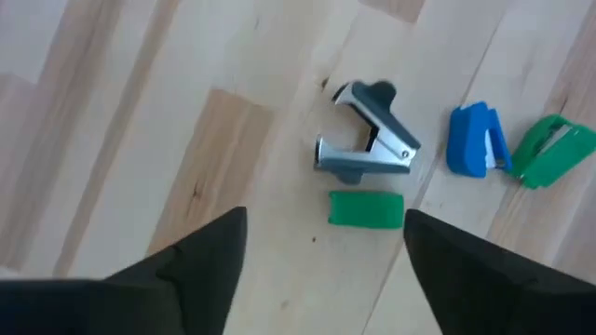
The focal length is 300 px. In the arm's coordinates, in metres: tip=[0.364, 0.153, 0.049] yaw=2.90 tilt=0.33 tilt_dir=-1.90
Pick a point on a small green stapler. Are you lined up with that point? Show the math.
Small green stapler: pixel (549, 148)
Where the gripper would land: (314, 199)
Gap right in the picture ≈ 0.117 m
Gap up in the picture ≈ 0.029 m
Picture right, in the arm's axes = (cos(yaw), sin(yaw)) = (cos(2.90), sin(2.90)) = (-0.971, 0.239)
Picture up, in the arm's axes = (-sin(yaw), cos(yaw)) = (-0.239, -0.971)
Move = gap right * picture right + gap up * picture up = 0.117 * (-0.971, 0.239) + 0.029 * (-0.239, -0.971) = (-0.121, 0.000) m
New position = tip + move = (0.364, 0.153) + (-0.121, 0.000) = (0.243, 0.153) m
Distance to move = sqrt((-0.121)^2 + 0.000^2) = 0.121 m
Lined up (within 0.02 m)? 0.121 >= 0.02, so no
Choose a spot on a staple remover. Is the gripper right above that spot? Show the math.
Staple remover: pixel (389, 140)
Where the gripper would land: (314, 199)
Gap right in the picture ≈ 0.037 m
Gap up in the picture ≈ 0.033 m
Picture right, in the arm's axes = (cos(yaw), sin(yaw)) = (cos(2.90), sin(2.90)) = (-0.971, 0.239)
Picture up, in the arm's axes = (-sin(yaw), cos(yaw)) = (-0.239, -0.971)
Move = gap right * picture right + gap up * picture up = 0.037 * (-0.971, 0.239) + 0.033 * (-0.239, -0.971) = (-0.044, -0.023) m
New position = tip + move = (0.364, 0.153) + (-0.044, -0.023) = (0.320, 0.130) m
Distance to move = sqrt((-0.044)^2 + (-0.023)^2) = 0.050 m
Lined up (within 0.02 m)? 0.050 >= 0.02, so no
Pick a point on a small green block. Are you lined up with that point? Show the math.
Small green block: pixel (366, 208)
Where the gripper would land: (314, 199)
Gap right in the picture ≈ 0.024 m
Gap up in the picture ≈ -0.002 m
Picture right, in the arm's axes = (cos(yaw), sin(yaw)) = (cos(2.90), sin(2.90)) = (-0.971, 0.239)
Picture up, in the arm's axes = (-sin(yaw), cos(yaw)) = (-0.239, -0.971)
Move = gap right * picture right + gap up * picture up = 0.024 * (-0.971, 0.239) + (-0.002) * (-0.239, -0.971) = (-0.023, 0.008) m
New position = tip + move = (0.364, 0.153) + (-0.023, 0.008) = (0.341, 0.161) m
Distance to move = sqrt((-0.023)^2 + 0.008^2) = 0.024 m
Lined up (within 0.02 m)? 0.024 >= 0.02, so no
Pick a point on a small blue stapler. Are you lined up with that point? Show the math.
Small blue stapler: pixel (477, 140)
Where the gripper would land: (314, 199)
Gap right in the picture ≈ 0.083 m
Gap up in the picture ≈ 0.033 m
Picture right, in the arm's axes = (cos(yaw), sin(yaw)) = (cos(2.90), sin(2.90)) = (-0.971, 0.239)
Picture up, in the arm's axes = (-sin(yaw), cos(yaw)) = (-0.239, -0.971)
Move = gap right * picture right + gap up * picture up = 0.083 * (-0.971, 0.239) + 0.033 * (-0.239, -0.971) = (-0.088, -0.012) m
New position = tip + move = (0.364, 0.153) + (-0.088, -0.012) = (0.276, 0.141) m
Distance to move = sqrt((-0.088)^2 + (-0.012)^2) = 0.089 m
Lined up (within 0.02 m)? 0.089 >= 0.02, so no
